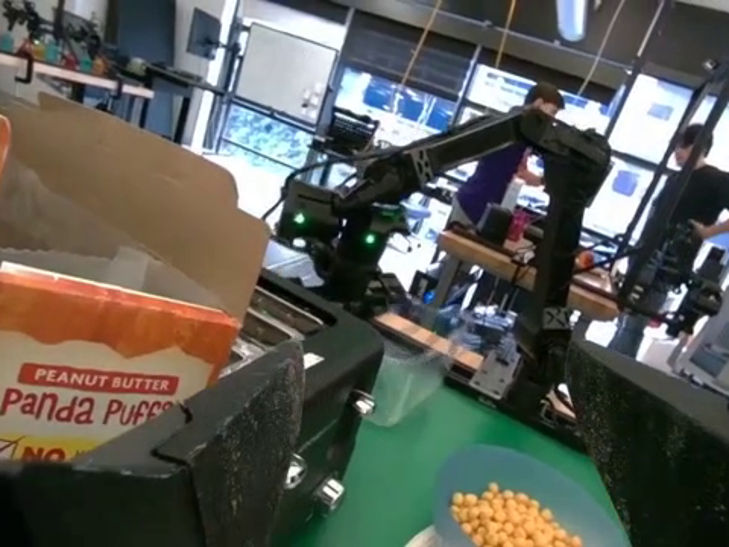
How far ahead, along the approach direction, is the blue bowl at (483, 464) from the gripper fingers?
Roughly 311mm.
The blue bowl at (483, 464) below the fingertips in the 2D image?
Yes.
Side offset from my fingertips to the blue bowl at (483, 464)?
Looks like 82mm to the right.
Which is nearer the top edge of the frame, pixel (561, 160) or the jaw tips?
Pixel (561, 160) is closer to the top edge than the jaw tips.
